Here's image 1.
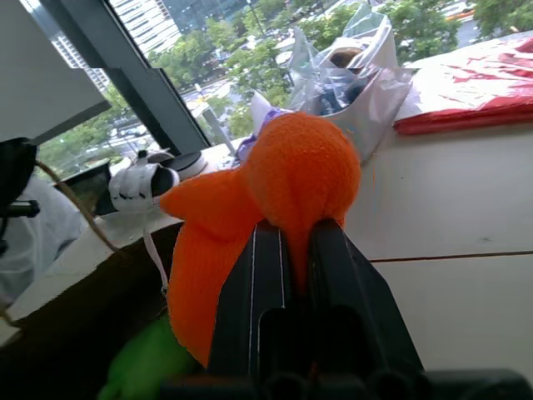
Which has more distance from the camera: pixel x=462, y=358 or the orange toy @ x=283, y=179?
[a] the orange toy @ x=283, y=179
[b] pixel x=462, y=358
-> b
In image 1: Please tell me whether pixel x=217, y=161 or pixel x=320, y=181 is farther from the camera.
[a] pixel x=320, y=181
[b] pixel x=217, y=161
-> b
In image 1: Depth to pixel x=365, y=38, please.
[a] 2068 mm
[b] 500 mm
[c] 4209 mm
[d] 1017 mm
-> b
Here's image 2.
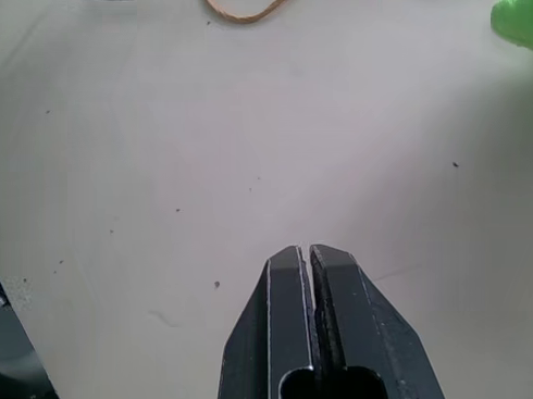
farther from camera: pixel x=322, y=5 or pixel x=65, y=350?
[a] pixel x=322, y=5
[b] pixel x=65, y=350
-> a
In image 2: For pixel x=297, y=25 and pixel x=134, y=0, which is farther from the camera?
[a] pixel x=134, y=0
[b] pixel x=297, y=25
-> a
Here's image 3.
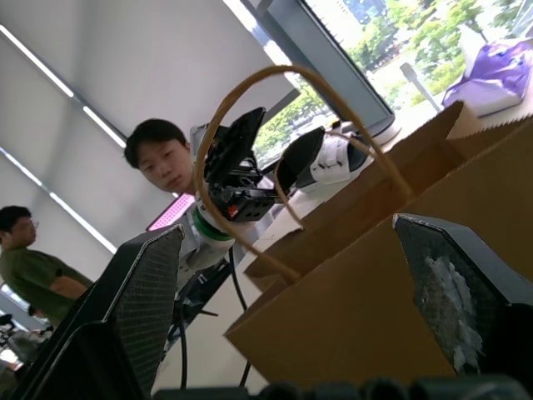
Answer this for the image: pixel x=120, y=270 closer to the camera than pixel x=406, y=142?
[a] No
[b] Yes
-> b
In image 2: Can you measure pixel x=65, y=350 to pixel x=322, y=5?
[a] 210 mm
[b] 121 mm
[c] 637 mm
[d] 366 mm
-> a
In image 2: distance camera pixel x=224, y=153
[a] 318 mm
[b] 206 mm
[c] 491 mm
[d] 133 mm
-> b
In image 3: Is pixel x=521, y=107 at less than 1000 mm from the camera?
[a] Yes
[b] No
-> a
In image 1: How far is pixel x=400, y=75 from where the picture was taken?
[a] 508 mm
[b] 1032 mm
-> a
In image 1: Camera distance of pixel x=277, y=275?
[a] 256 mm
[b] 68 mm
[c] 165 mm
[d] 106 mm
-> b
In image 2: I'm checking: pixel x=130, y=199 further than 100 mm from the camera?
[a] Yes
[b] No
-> a
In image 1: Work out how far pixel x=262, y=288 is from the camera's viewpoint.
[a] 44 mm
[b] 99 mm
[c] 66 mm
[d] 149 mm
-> c
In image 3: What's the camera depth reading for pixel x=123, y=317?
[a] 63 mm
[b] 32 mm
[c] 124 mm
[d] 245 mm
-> a
